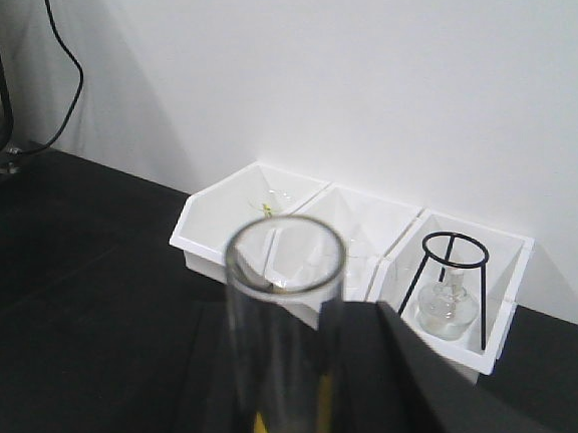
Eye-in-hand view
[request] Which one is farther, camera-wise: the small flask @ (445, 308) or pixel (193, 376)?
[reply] That's the small flask @ (445, 308).
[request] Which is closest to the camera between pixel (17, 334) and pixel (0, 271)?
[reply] Pixel (17, 334) is closest.
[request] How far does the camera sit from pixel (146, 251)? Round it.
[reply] 84 cm, roughly.
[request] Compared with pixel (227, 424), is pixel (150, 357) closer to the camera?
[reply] No
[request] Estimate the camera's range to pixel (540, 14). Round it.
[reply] It's roughly 59 cm from the lens.
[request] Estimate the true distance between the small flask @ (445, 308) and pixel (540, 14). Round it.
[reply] approx 39 cm
